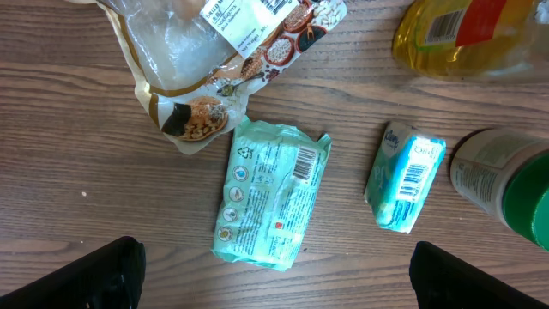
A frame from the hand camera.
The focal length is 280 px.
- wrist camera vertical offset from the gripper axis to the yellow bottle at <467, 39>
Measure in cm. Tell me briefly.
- You need 6.3 centimetres up.
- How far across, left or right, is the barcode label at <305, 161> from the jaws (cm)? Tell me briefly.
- Maybe 2.4 centimetres to the right.
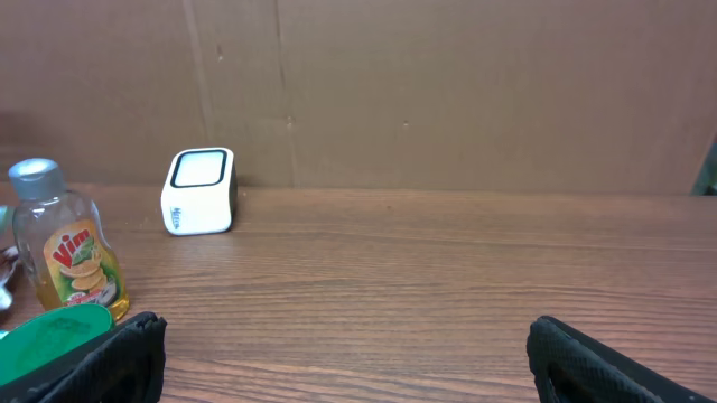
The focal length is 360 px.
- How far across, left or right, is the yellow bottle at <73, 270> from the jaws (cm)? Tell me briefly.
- Maybe 24.4 centimetres to the left.
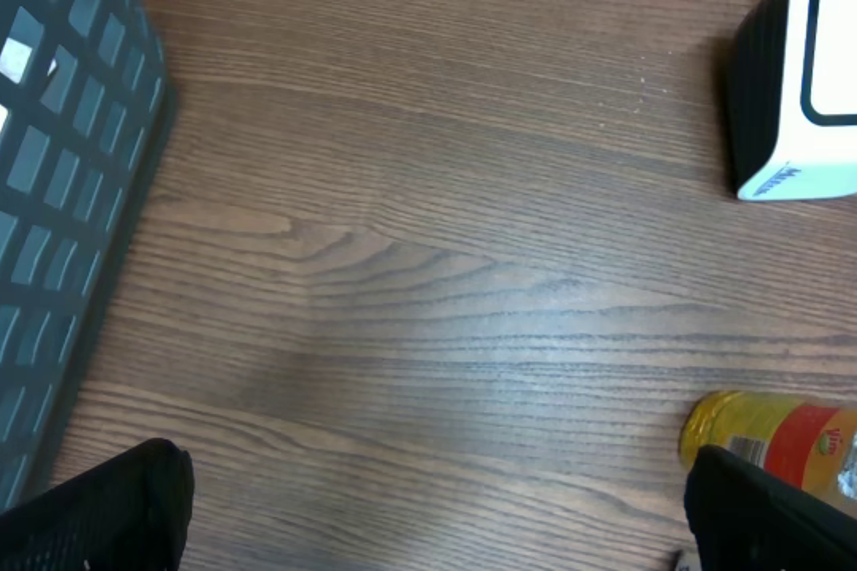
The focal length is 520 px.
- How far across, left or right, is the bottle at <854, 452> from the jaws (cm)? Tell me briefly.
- Maybe 16.4 centimetres to the right.
